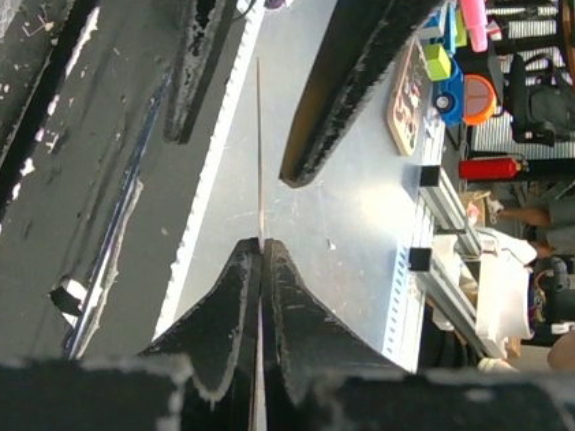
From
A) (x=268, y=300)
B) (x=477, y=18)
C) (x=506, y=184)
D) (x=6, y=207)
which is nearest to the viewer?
(x=268, y=300)

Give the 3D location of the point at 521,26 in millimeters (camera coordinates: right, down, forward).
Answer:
(1565, -1272, 3930)

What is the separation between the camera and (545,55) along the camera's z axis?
370.0cm

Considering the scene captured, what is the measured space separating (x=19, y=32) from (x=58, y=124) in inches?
1.81

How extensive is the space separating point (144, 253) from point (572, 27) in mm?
3242

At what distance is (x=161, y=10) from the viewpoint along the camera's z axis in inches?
13.44

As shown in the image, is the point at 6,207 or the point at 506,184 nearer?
the point at 6,207

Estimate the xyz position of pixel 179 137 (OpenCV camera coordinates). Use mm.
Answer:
(-21, -16, 116)

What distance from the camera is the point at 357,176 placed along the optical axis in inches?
23.09

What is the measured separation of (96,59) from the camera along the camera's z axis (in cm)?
30.0

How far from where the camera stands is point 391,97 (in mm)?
657

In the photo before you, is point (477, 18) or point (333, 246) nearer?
point (333, 246)

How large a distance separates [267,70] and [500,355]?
2.203 feet

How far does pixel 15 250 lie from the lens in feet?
0.855

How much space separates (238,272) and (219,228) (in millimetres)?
280

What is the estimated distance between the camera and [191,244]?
0.366m

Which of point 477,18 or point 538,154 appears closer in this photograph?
point 477,18

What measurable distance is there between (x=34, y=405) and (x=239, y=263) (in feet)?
0.282

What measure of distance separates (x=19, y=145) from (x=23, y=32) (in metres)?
0.053

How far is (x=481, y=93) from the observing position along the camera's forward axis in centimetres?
80.7

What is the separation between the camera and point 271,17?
0.447 m

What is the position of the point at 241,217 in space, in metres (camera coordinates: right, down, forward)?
(-0.033, 0.001, 0.413)

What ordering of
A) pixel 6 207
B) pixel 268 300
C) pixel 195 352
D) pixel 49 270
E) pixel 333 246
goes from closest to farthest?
pixel 195 352 < pixel 268 300 < pixel 6 207 < pixel 49 270 < pixel 333 246
